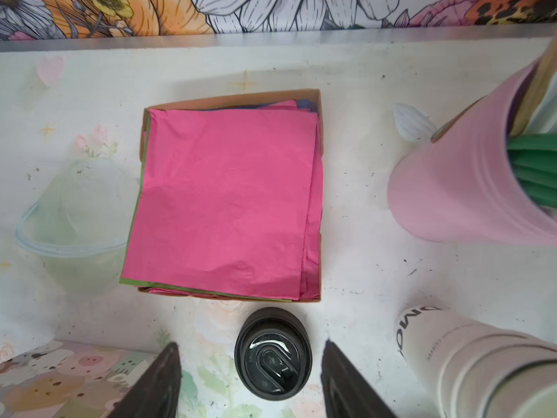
1. How far is the lid at [272, 350] from where the fingertips are? Roughly is fine.
Approx. 19 cm.
2. Is the target, the pink napkin at [226, 234], left or right of where the fingers are?
Left.
3. What is the forward (approach-axis) distance from the jaw tips to the pink napkin at [226, 234]? Roughly is fine.
Approx. 17 cm.
